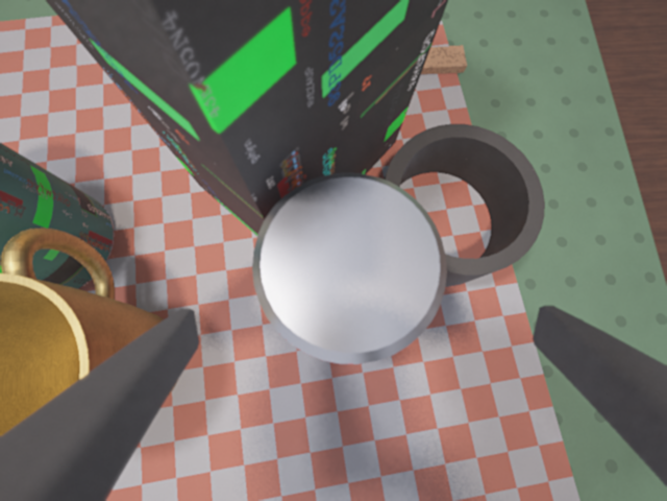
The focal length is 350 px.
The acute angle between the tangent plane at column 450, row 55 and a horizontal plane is 0°.
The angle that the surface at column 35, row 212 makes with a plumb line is 0°.
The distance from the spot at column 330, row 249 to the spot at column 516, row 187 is 14.8 centimeters.
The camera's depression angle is 76°.
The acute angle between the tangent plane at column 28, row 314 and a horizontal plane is 86°.
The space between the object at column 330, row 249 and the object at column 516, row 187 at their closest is 0.5 centimeters.
